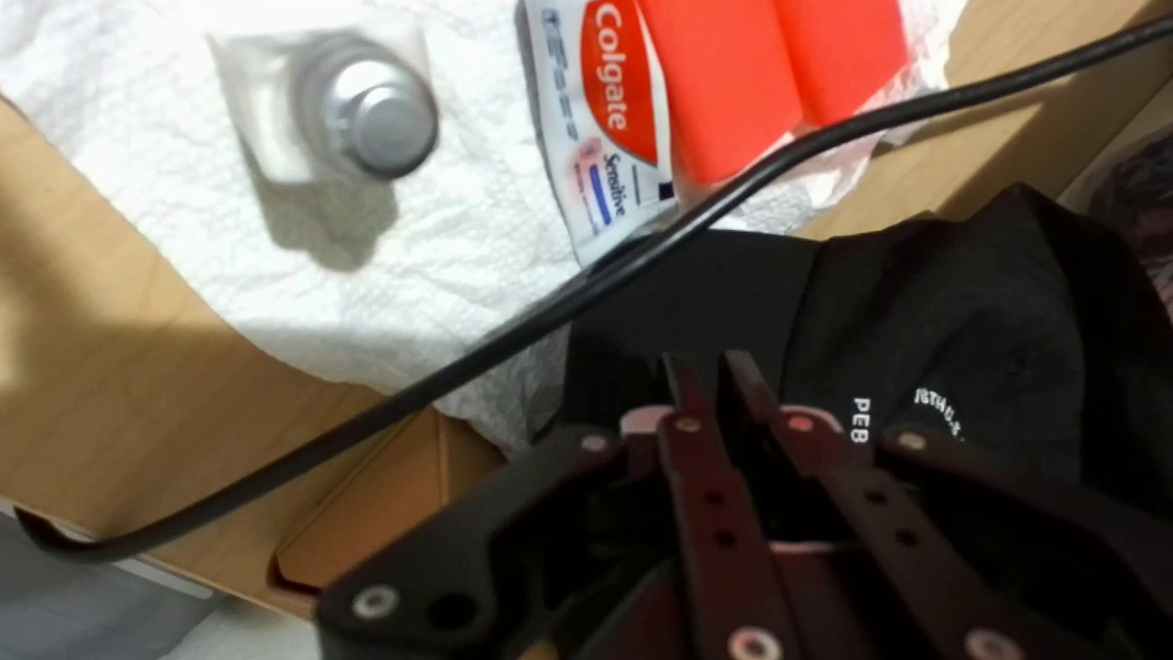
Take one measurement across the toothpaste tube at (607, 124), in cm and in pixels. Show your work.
True size: about 3.8 cm
Opposite edges: (541, 134), (668, 116)
Size in the image = sqrt((668 - 541)^2 + (134 - 116)^2) = 128 px
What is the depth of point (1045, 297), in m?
0.221
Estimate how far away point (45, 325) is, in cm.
14.9
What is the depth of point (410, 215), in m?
0.179
